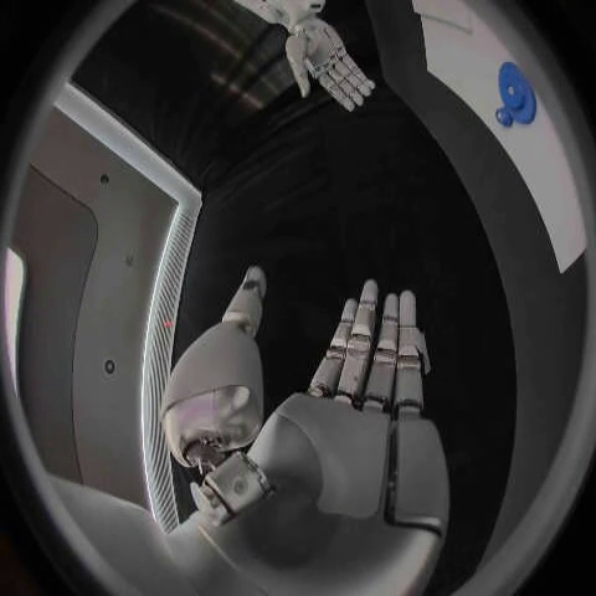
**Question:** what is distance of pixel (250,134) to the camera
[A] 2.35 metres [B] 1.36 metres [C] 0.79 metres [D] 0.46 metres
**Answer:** [B]

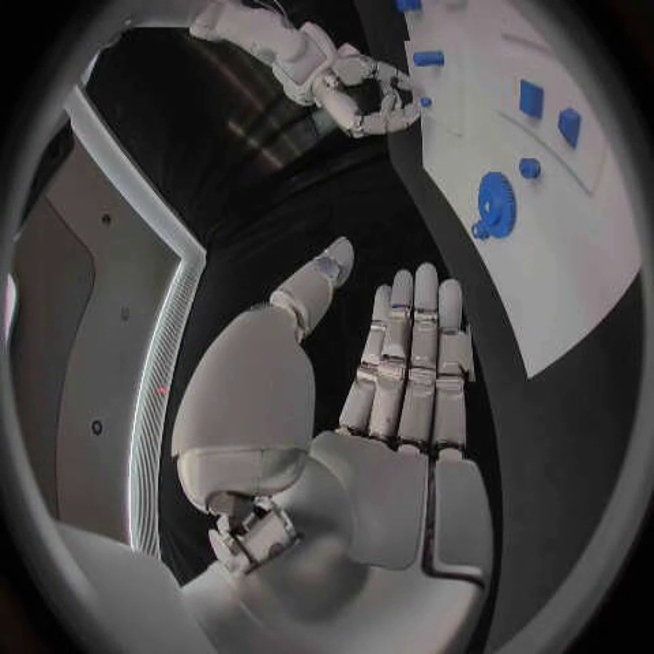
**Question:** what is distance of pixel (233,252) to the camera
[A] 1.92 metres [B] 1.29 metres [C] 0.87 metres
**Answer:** [B]

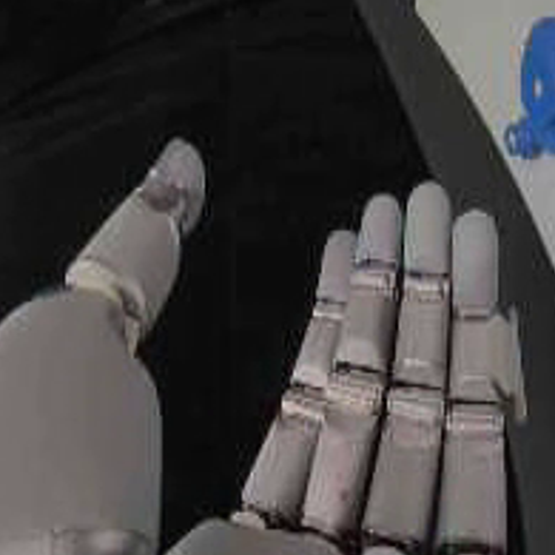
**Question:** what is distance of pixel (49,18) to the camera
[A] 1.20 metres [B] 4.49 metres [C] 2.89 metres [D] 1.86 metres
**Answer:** [A]

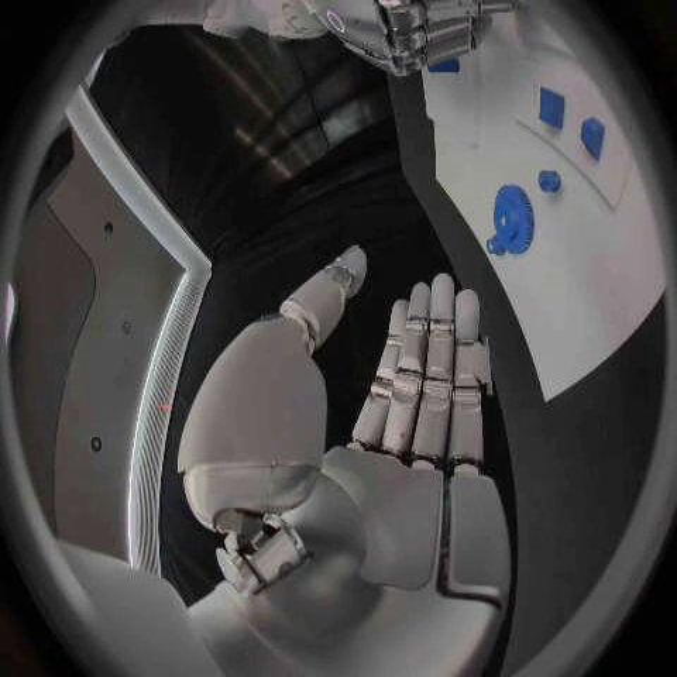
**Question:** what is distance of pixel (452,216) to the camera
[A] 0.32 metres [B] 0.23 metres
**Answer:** [A]

